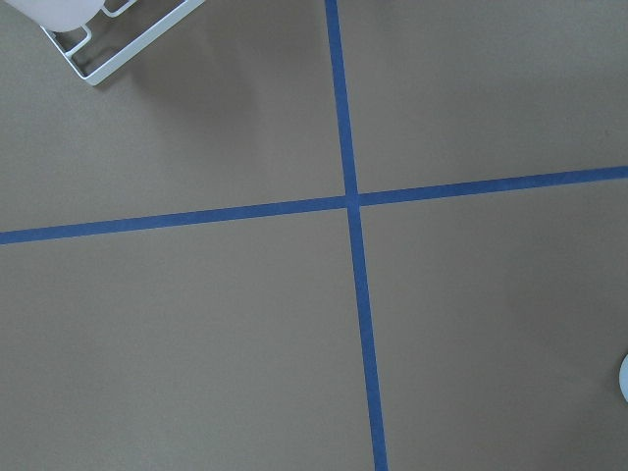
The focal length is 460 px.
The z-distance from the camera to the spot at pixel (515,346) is 35 centimetres.
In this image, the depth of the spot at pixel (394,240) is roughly 36 centimetres.
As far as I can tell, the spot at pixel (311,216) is 37 centimetres from the camera.
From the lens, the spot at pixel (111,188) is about 38 centimetres away.
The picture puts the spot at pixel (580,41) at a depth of 36 centimetres.
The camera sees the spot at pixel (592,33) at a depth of 36 centimetres.
